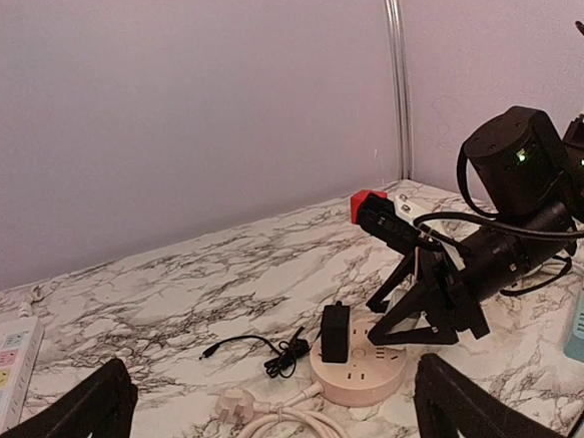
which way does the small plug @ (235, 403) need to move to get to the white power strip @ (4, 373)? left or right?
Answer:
left
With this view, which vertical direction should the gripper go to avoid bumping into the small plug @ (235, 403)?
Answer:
up
